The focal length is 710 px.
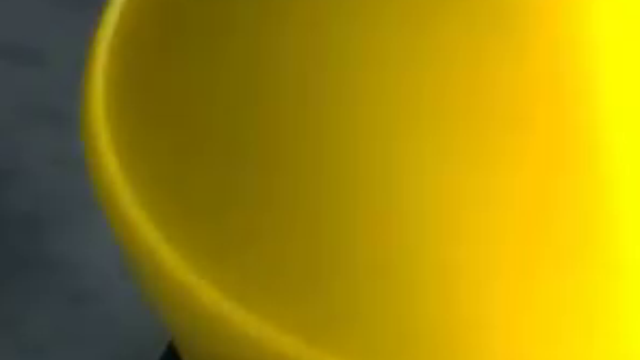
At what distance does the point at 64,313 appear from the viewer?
0.872 feet

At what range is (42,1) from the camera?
0.212 metres

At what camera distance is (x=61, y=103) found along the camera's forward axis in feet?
0.762

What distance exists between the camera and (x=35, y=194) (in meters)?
0.240

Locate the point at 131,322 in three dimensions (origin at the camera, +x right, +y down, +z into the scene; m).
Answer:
(-0.067, 0.052, 0.266)

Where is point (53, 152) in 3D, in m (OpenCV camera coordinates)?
(-0.084, -0.008, 0.238)

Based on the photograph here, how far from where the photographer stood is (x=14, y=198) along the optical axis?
9.20 inches

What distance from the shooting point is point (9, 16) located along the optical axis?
0.676 feet

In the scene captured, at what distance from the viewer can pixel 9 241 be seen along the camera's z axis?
23.9cm

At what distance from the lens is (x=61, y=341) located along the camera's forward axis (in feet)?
0.860

